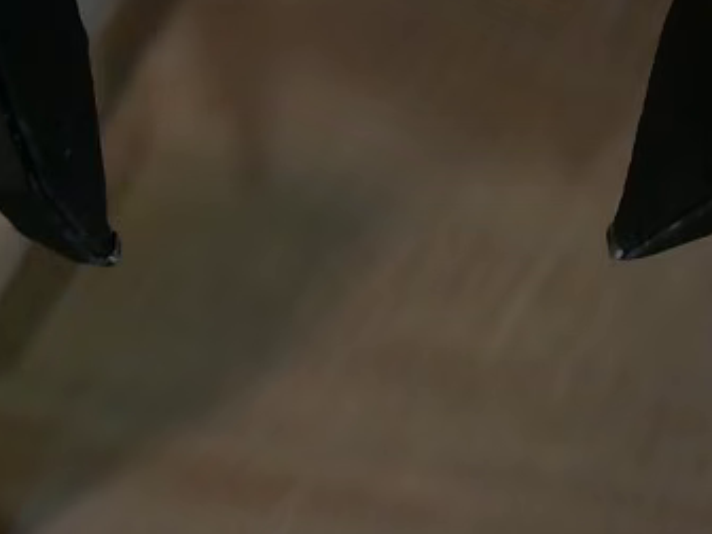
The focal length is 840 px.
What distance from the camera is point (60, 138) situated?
0.301 feet

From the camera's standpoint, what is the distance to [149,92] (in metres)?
0.180

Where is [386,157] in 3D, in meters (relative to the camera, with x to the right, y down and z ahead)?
(0.007, -0.024, 0.196)

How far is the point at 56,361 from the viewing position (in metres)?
0.228

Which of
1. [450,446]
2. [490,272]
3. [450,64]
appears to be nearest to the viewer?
[450,64]

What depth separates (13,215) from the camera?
0.095m

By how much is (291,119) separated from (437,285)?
0.061 m

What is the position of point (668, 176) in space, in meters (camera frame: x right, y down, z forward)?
(0.035, -0.010, 0.100)

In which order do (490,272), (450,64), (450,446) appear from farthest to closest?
1. (450,446)
2. (490,272)
3. (450,64)

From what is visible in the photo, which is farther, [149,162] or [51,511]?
[51,511]

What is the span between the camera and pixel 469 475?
0.274 meters

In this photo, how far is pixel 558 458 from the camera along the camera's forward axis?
0.890 feet

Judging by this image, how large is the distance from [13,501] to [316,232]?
0.145 meters

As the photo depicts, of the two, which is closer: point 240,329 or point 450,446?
point 240,329

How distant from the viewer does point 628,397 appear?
0.255 metres

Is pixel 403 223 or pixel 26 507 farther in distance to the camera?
pixel 26 507

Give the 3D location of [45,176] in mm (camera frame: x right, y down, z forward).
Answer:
(-32, -9, 88)

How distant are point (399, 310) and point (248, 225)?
4.8cm

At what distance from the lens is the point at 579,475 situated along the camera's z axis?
0.912 ft

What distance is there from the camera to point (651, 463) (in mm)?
277

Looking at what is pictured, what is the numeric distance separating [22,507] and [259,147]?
158 millimetres

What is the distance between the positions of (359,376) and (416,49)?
0.316 ft

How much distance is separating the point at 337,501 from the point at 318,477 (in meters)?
0.014
